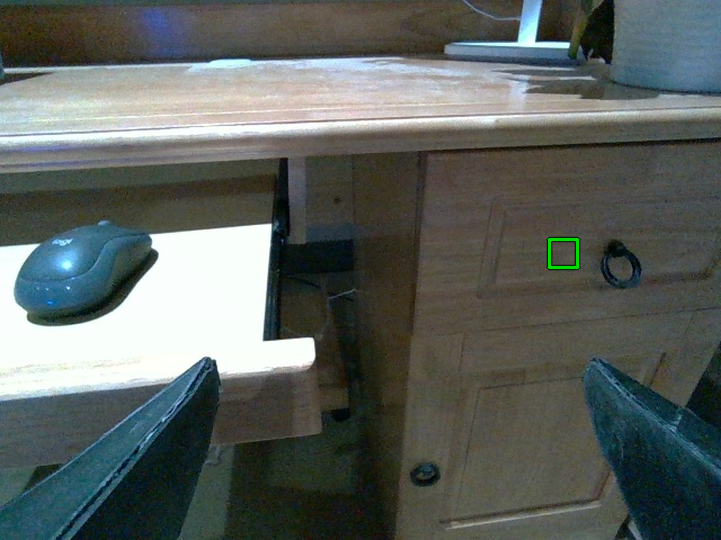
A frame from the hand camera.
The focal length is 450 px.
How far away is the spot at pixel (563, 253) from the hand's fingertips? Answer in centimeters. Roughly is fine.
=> 38 cm.
